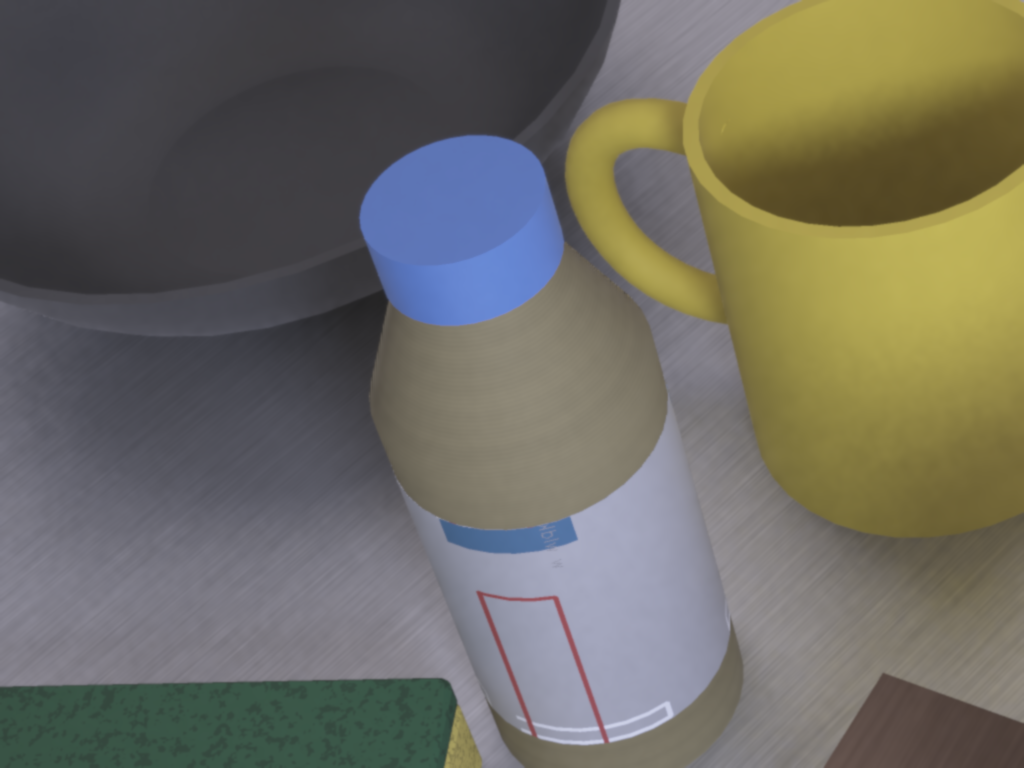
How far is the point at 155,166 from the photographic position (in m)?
0.614

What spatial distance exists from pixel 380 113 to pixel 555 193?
57mm

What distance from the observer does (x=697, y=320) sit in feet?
1.759

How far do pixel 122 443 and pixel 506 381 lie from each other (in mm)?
186

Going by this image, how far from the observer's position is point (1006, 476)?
1.539ft

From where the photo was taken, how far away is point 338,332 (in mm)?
561

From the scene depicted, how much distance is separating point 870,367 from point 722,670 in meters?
0.062

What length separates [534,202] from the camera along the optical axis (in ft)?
1.244

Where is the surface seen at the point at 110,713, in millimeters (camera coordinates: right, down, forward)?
(-75, 62, 463)

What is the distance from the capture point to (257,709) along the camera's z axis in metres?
0.455

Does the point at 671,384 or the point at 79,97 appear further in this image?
the point at 79,97

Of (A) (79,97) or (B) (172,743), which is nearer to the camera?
(B) (172,743)

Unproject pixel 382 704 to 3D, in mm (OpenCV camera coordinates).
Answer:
(-24, 58, 449)

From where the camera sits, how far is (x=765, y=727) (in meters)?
0.457

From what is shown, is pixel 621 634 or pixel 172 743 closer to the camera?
pixel 621 634

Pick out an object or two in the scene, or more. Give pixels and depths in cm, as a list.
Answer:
- bottle (544,468): 39.4 cm

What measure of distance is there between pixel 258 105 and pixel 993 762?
28.4 cm

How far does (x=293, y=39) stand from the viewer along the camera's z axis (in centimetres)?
63.6
